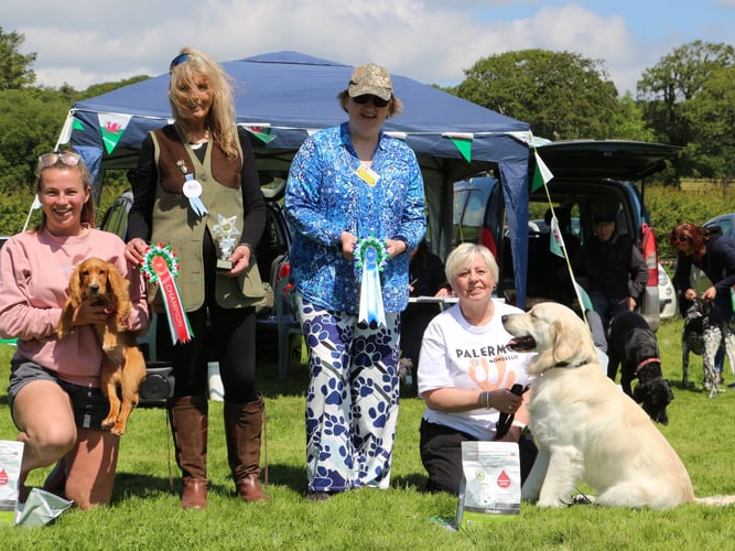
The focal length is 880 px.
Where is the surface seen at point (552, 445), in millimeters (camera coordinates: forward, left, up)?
(3639, -767, -705)

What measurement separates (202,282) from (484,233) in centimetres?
528

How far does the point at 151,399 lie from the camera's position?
4.79 meters

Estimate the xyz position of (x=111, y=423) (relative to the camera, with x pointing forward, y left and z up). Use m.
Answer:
(3.45, 1.01, -0.58)

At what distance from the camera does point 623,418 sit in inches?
142

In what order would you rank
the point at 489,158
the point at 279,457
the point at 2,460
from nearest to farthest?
the point at 2,460, the point at 279,457, the point at 489,158

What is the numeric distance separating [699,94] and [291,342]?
43.0 metres

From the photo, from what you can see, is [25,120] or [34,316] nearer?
[34,316]

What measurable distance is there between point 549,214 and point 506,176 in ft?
4.46

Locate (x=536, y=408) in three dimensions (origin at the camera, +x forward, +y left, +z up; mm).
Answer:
(3693, -709, -558)

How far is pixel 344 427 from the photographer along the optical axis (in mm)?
3812

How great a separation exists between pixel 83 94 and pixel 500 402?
2028 inches

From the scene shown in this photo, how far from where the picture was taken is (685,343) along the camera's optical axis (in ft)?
26.6

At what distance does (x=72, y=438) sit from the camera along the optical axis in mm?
3342

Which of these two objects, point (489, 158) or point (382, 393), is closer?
point (382, 393)

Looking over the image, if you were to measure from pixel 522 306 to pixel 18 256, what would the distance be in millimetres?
4763

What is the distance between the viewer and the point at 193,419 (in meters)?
3.65

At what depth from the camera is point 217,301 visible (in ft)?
11.6

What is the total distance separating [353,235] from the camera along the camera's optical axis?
373 cm

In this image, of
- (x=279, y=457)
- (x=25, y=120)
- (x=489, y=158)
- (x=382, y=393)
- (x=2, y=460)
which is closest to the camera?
(x=2, y=460)

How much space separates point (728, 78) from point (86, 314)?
46.5 meters

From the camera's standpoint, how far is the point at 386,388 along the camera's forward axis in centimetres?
390

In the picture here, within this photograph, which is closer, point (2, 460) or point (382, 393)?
point (2, 460)
